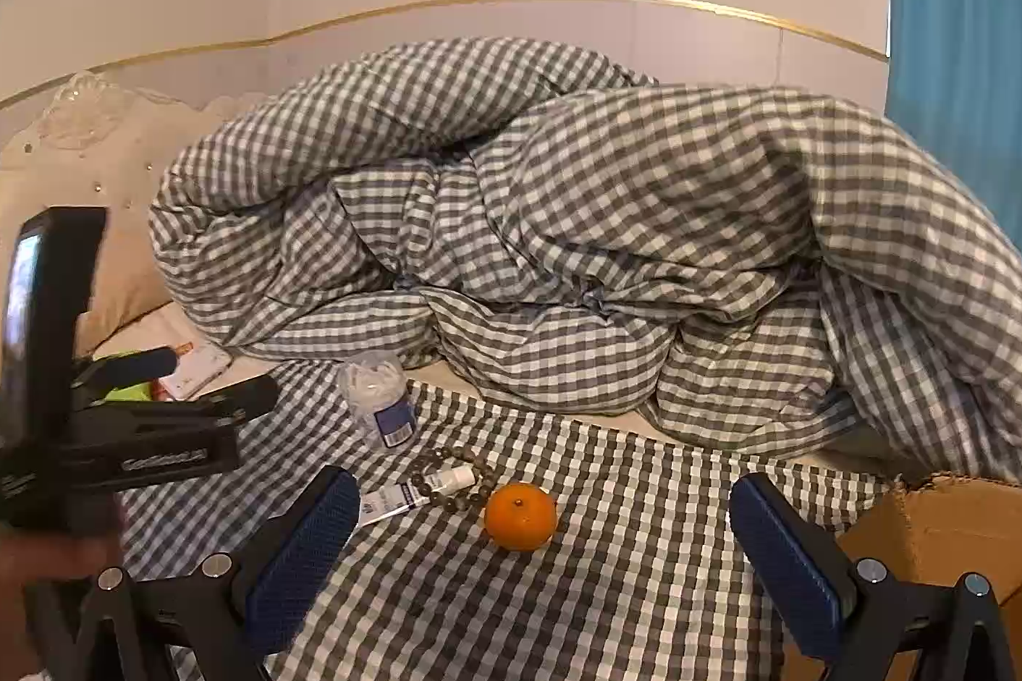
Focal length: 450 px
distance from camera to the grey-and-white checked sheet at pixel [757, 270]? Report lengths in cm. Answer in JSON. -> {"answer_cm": 36.6}
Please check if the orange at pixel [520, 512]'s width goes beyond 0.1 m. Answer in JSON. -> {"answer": false}
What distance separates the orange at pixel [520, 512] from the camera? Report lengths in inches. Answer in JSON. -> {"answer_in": 12.5}
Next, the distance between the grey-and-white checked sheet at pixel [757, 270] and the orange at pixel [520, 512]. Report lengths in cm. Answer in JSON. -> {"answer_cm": 28.7}
